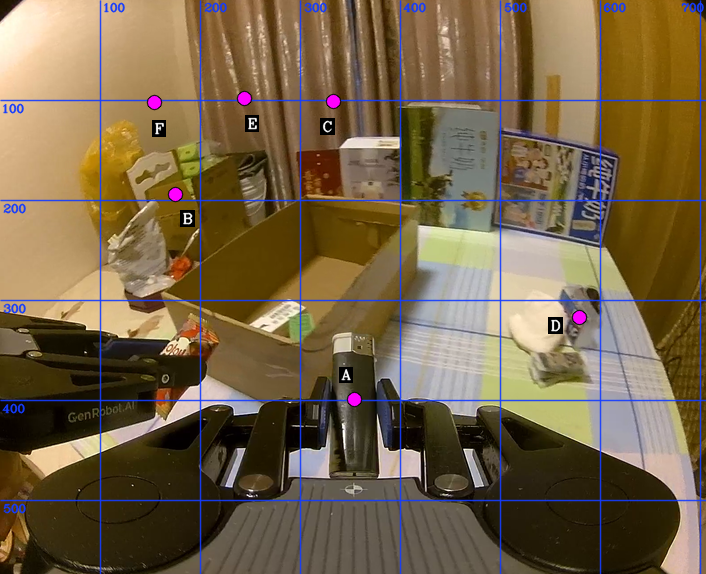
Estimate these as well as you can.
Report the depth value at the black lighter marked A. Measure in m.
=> 0.12
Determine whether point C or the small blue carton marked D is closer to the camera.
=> small blue carton marked D
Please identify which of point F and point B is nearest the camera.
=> point B
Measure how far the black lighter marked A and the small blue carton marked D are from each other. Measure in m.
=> 0.40
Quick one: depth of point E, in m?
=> 1.60
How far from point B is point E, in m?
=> 0.84
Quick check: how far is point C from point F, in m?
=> 1.07
